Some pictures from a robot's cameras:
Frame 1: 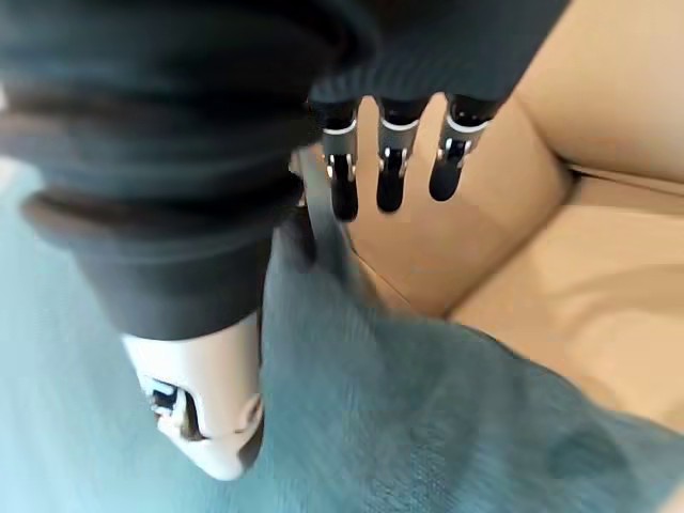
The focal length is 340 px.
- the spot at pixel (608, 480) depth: 12.5 cm.
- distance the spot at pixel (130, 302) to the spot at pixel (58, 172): 2.0 cm.
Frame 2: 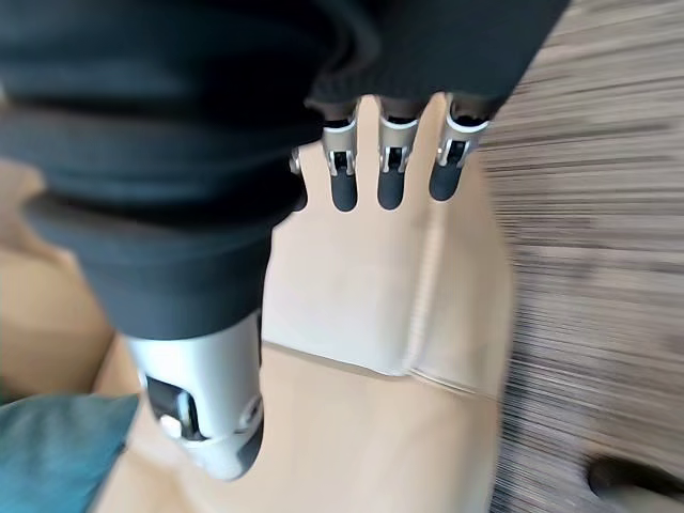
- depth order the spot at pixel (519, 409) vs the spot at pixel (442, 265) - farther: The spot at pixel (519, 409).
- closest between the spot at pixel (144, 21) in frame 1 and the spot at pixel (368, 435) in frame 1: The spot at pixel (144, 21) in frame 1.
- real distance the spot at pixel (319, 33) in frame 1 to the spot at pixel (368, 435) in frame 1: 13.0 cm.
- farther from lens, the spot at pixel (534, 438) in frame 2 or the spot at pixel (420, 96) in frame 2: The spot at pixel (534, 438) in frame 2.
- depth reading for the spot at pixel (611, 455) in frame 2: 46.9 cm.
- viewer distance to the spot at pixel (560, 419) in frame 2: 51.0 cm.
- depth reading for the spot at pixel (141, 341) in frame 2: 5.3 cm.
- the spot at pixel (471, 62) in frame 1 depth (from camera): 6.2 cm.
